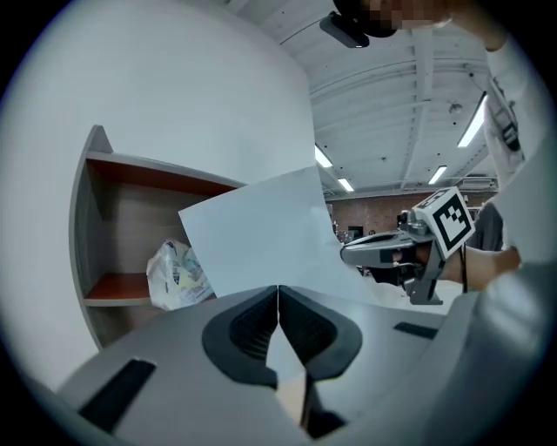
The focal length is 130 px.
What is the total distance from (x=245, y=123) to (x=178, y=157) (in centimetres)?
32.5

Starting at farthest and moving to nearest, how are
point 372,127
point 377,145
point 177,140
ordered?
point 377,145 > point 372,127 > point 177,140

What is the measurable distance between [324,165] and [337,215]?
273.1 centimetres

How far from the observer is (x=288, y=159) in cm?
68.0

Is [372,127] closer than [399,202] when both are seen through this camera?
Yes

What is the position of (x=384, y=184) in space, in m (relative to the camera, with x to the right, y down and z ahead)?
(3.156, -1.158, 3.237)

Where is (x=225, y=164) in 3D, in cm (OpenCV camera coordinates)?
(-17.9, -20.0, 40.9)

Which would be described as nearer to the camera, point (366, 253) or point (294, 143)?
point (366, 253)

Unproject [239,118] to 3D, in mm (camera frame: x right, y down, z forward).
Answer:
(-159, -428, 447)

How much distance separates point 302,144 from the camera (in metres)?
0.805

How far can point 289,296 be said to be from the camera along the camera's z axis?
0.089 metres

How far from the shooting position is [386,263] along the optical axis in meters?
0.140

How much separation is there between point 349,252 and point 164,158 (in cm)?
47.0

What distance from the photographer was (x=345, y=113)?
138.6 centimetres

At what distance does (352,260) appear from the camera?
17.4cm

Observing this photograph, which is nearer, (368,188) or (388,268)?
(388,268)

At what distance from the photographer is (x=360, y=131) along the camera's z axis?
1.647 meters

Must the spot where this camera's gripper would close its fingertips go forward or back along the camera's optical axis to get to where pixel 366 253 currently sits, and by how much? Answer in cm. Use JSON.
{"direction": "forward", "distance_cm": 4.8}

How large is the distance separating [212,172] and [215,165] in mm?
24

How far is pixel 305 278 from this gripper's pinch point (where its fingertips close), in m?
0.076

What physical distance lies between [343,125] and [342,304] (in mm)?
2390

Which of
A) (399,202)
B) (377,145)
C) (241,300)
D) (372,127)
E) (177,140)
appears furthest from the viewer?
(399,202)

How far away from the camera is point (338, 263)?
0.181 m

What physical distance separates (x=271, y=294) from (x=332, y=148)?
2827 mm

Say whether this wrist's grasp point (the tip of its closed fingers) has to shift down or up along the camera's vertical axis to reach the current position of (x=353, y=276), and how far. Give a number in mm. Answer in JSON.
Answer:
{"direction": "down", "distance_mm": 27}

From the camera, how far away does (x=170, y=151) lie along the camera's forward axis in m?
0.275

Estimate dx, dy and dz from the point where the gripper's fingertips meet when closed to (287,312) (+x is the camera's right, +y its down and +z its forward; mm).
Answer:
(-1, 15, -21)
